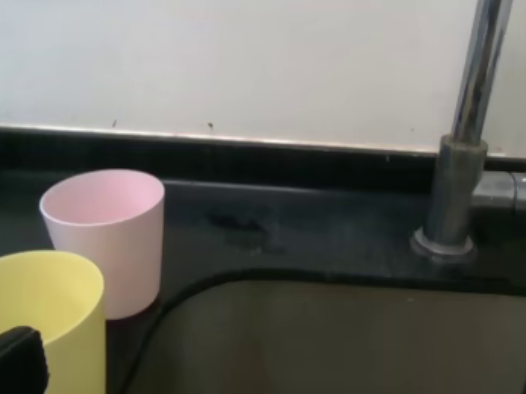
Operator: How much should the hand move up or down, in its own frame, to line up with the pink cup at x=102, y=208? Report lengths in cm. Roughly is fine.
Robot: down by 10
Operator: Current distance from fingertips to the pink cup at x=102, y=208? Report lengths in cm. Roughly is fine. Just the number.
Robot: 29
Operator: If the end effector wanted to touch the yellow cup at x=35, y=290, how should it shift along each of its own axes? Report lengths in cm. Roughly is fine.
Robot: left by 14, down by 10 and forward by 14
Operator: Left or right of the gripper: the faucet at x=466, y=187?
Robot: right
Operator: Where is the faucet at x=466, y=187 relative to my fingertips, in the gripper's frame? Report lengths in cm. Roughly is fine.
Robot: right by 14, down by 11 and forward by 28
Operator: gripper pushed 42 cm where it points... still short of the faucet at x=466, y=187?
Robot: no
